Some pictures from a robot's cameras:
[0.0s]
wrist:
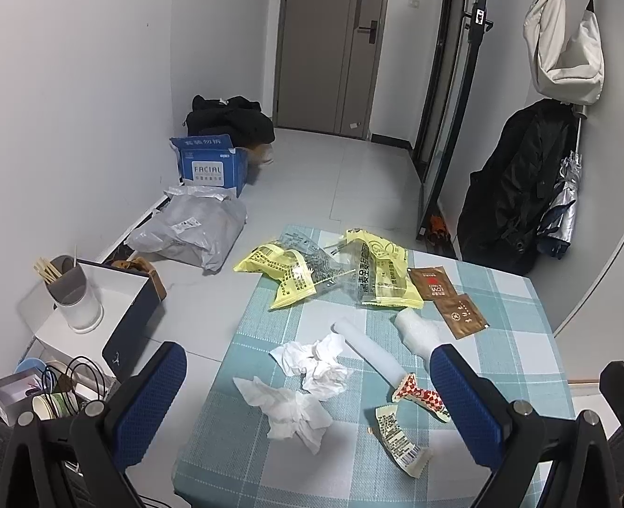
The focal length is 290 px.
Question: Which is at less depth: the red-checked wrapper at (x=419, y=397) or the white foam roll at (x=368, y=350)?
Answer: Pretty sure it's the red-checked wrapper.

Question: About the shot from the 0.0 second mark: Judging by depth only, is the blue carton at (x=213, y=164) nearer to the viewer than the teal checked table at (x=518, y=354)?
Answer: no

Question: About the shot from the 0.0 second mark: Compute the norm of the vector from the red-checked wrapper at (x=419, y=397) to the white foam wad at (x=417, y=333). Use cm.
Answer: Somewhere around 7.0 cm.

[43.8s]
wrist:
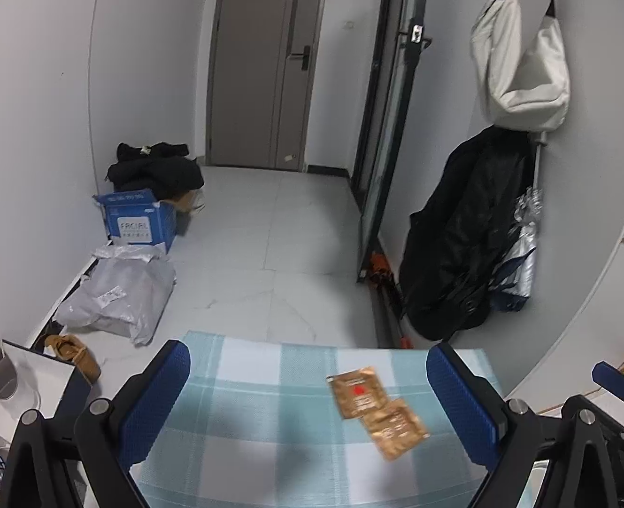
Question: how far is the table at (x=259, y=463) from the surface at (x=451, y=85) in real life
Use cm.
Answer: Straight line: 95.1 cm.

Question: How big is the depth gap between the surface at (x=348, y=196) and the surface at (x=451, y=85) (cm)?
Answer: Just about 127.4 cm.

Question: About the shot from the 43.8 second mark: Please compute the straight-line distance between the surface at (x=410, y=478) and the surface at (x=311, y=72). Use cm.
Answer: Approximately 229.0 cm.

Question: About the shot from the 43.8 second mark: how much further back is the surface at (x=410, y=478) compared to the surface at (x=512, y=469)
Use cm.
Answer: By about 17.5 cm.

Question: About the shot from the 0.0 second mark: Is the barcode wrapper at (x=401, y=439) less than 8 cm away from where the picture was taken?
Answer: no

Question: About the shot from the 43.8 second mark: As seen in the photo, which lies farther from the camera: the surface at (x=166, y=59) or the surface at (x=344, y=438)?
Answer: Looks like the surface at (x=166, y=59).

